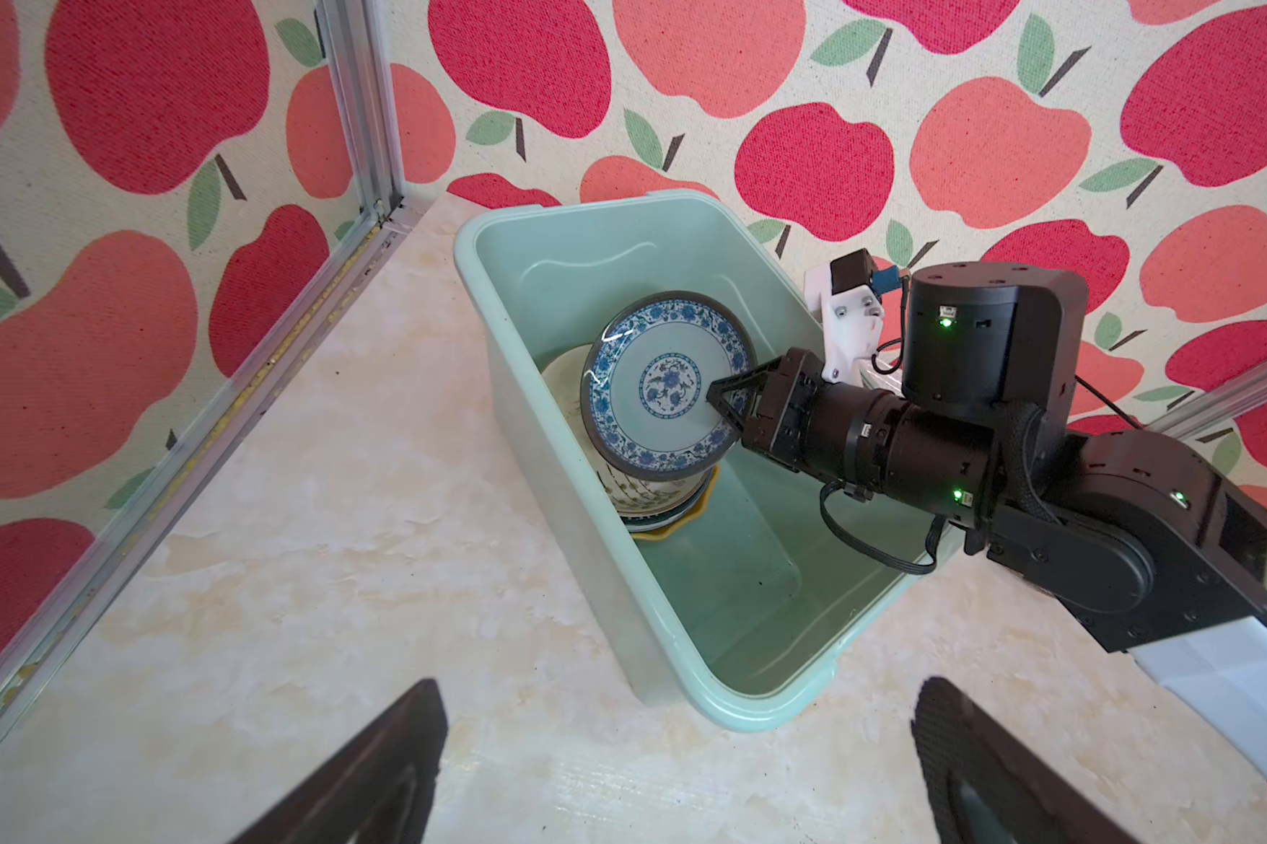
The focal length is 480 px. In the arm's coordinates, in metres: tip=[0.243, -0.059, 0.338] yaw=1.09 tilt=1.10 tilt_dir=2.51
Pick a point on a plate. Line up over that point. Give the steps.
Plate: pixel (675, 340)
Spot straight below the gripper: (544, 768)
Offset right in the image ≈ 0.053 m
Offset up in the image ≈ 0.276 m
Image right, in the arm's axes = (cos(yaw), sin(yaw)) = (cos(1.09), sin(1.09)) = (0.462, 0.887)
Image up, in the arm's axes = (-sin(yaw), cos(yaw)) = (-0.887, 0.462)
Move = offset right × image right + offset up × image up = 0.053 × (0.462, 0.887) + 0.276 × (-0.887, 0.462) = (-0.220, 0.175) m
Target = tip + move = (0.243, -0.059) + (-0.220, 0.175) = (0.023, 0.116) m
Length of the move = √((-0.220)² + 0.175²) = 0.281 m
Lined up before the move (within 0.02 m)? 0.281 ≥ 0.02, so no
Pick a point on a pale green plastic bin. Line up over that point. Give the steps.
Pale green plastic bin: pixel (733, 608)
Spot straight below the gripper: (544, 768)
Offset right in the image ≈ 0.155 m
Offset up in the image ≈ 0.118 m
Image right, in the arm's axes = (cos(yaw), sin(yaw)) = (cos(1.09), sin(1.09)) = (0.462, 0.887)
Image up, in the arm's axes = (-sin(yaw), cos(yaw)) = (-0.887, 0.462)
Move = offset right × image right + offset up × image up = 0.155 × (0.462, 0.887) + 0.118 × (-0.887, 0.462) = (-0.033, 0.192) m
Target = tip + move = (0.243, -0.059) + (-0.033, 0.192) = (0.210, 0.133) m
Length of the move = √((-0.033)² + 0.192²) = 0.195 m
Lined up before the move (within 0.02 m)? 0.195 ≥ 0.02, so no
